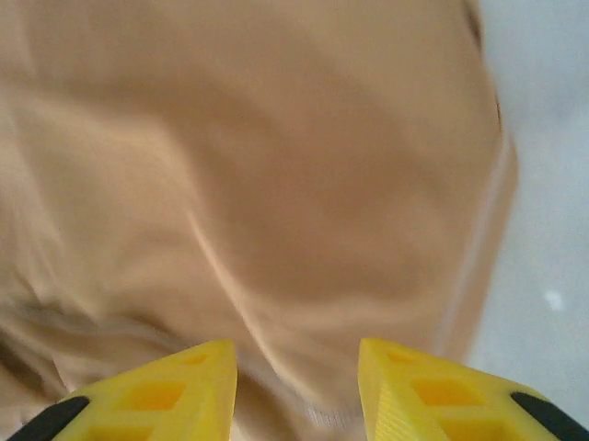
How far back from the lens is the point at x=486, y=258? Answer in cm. 14.4cm from the camera.
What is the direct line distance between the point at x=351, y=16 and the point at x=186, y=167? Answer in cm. approx 8.6cm
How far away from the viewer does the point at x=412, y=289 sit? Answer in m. That's 0.146m.
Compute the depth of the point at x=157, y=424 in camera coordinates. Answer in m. Roughly 0.057m from the viewpoint.
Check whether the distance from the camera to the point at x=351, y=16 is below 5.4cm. no
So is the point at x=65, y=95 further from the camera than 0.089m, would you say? yes
